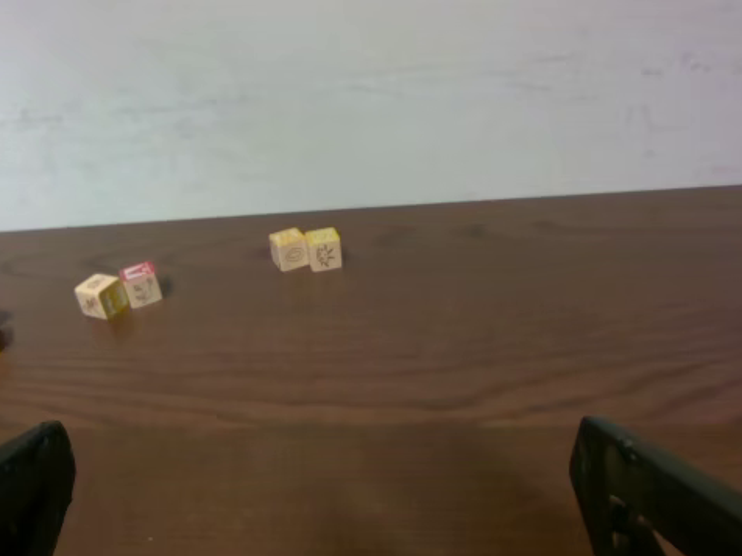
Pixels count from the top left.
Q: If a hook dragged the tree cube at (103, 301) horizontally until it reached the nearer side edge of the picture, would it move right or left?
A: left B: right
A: A
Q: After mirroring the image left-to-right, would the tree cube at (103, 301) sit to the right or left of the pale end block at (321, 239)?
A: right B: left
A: A
